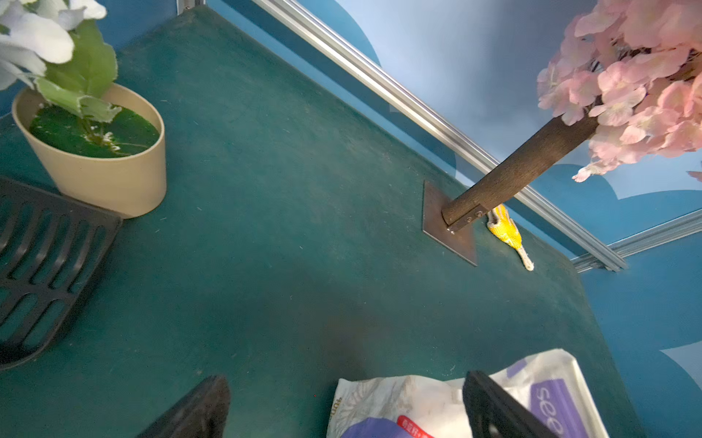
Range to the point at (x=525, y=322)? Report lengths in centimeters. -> Somewhere near 48.0 centimeters.
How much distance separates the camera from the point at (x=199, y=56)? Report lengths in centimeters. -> I'd estimate 36.6 centimeters.
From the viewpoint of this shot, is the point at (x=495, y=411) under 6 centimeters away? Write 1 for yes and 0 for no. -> 0
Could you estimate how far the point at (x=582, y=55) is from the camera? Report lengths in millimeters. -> Close to 276 millimeters.
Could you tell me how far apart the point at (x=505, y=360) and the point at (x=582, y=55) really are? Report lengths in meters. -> About 0.399 meters apart.
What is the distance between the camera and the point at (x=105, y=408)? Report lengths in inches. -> 6.8 inches from the camera.
